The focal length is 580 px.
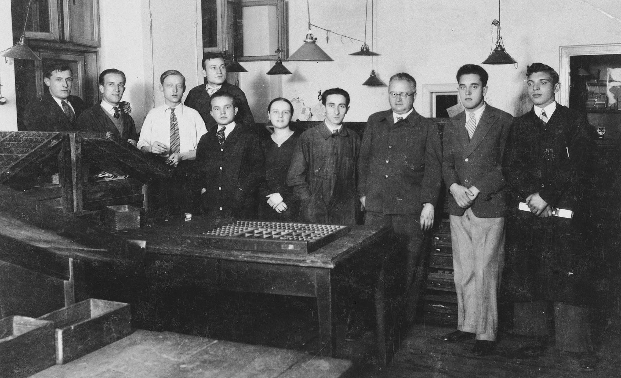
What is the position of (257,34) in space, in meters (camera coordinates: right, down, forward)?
(-0.89, -2.59, 9.63)

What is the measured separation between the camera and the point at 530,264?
3703 millimetres

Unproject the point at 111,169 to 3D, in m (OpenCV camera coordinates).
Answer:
(-1.12, -0.11, 3.23)

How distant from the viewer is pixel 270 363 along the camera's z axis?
5.16 feet

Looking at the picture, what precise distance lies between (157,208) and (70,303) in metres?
1.00

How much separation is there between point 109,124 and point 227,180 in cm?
103

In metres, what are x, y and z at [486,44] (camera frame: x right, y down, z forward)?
(2.65, -2.16, 8.65)

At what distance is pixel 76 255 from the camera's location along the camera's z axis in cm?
215

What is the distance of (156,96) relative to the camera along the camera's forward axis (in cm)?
587

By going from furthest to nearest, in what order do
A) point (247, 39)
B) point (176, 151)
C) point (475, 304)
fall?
point (247, 39), point (176, 151), point (475, 304)

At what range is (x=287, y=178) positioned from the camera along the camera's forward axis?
3971 millimetres

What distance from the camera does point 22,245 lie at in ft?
6.31

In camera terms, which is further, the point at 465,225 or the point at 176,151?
the point at 176,151

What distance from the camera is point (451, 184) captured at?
142 inches

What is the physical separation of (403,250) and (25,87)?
3602 millimetres

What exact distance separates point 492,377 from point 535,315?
2.48ft

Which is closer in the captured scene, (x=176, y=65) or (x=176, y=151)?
(x=176, y=151)

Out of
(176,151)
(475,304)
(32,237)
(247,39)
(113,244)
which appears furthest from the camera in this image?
(247,39)

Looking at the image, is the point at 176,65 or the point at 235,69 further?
the point at 235,69

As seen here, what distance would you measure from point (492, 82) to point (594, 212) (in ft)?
16.5

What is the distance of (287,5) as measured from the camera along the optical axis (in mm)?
9836

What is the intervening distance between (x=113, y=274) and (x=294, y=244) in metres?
1.15

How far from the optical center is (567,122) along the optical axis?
3318 mm
